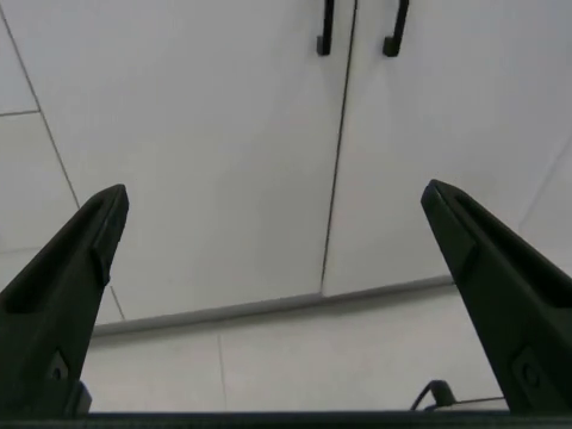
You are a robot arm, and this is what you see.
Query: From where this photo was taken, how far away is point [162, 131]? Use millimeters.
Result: The estimated depth of point [162, 131] from the camera is 483 mm.
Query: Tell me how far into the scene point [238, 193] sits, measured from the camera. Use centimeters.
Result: In this image, the depth of point [238, 193] is roughly 56.8 cm.
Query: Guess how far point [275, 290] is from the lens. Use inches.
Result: The distance from the camera to point [275, 290] is 28.5 in.
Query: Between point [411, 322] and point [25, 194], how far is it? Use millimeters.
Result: The actual distance between point [25, 194] and point [411, 322] is close to 740 mm.
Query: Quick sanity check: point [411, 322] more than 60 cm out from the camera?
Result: yes
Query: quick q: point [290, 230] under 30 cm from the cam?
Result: no
